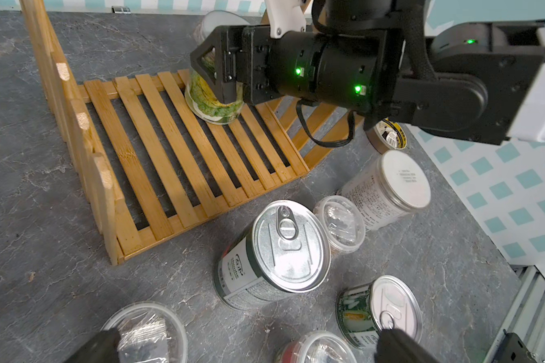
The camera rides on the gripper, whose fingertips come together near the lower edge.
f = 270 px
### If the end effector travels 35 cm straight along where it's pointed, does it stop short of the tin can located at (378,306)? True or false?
false

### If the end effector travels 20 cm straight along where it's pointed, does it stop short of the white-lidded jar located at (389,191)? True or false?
true

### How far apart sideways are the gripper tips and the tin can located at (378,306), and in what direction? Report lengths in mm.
right: 151 mm

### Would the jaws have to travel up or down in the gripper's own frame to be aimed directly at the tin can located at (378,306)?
down

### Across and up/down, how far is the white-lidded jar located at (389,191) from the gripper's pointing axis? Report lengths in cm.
right: 18.4 cm / down: 6.8 cm

